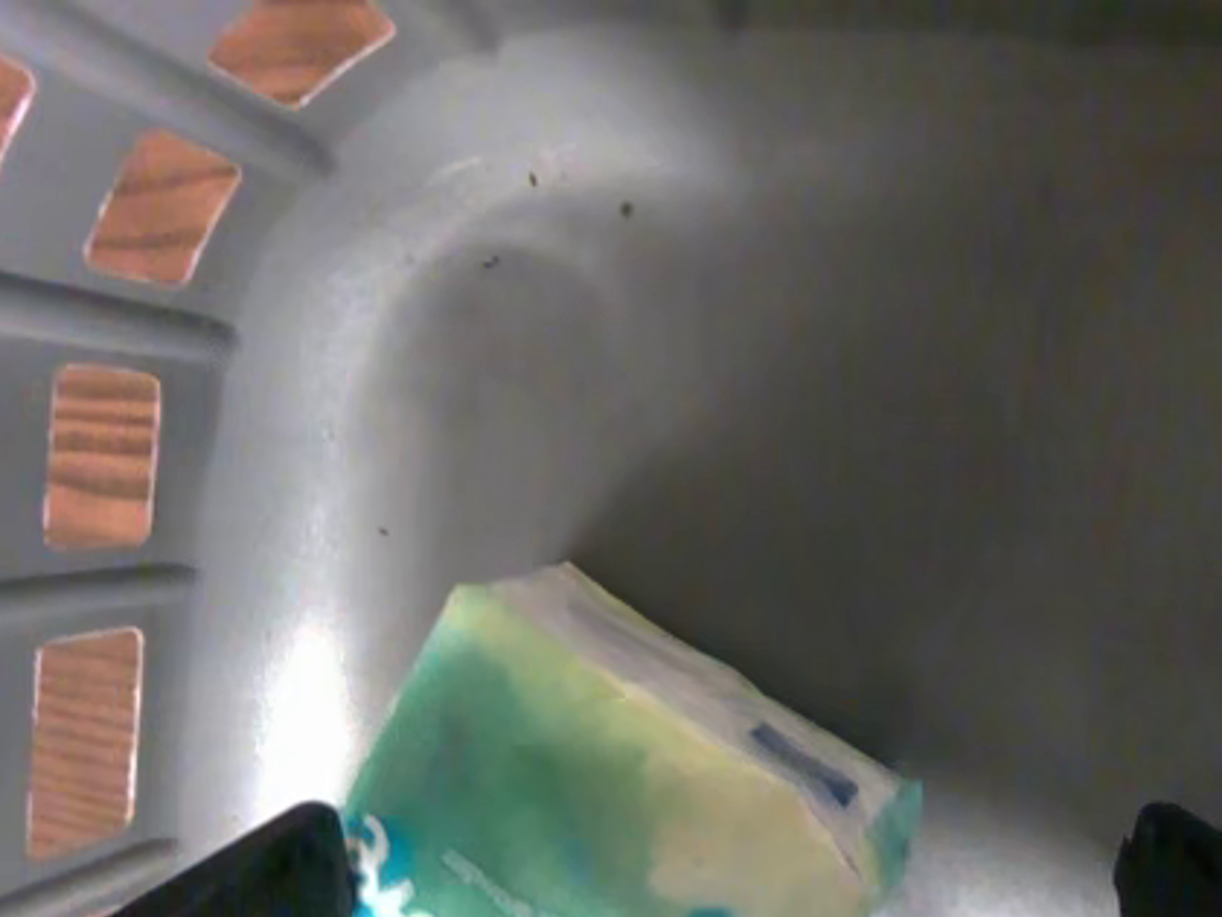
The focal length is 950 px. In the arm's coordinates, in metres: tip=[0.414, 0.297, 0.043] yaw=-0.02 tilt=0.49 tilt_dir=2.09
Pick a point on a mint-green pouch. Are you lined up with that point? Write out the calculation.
Mint-green pouch: at (632, 839)
Where the gripper would land: (716, 860)
Offset right in the picture ~ -0.005 m
Offset up in the picture ~ 0.005 m
Picture right, in the arm's axes = (cos(yaw), sin(yaw)) = (cos(-0.02), sin(-0.02)) = (1.000, -0.020)
Picture up, in the arm's axes = (-sin(yaw), cos(yaw)) = (0.020, 1.000)
Move = offset right * picture right + offset up * picture up = -0.005 * (1.000, -0.020) + 0.005 * (0.020, 1.000) = (-0.005, 0.005) m
New position = tip + move = (0.414, 0.297) + (-0.005, 0.005) = (0.409, 0.302) m
Distance to move = sqrt((-0.005)**2 + 0.005**2) = 0.007 m
Lined up (within 0.02 m)? 0.007 < 0.02, so yes
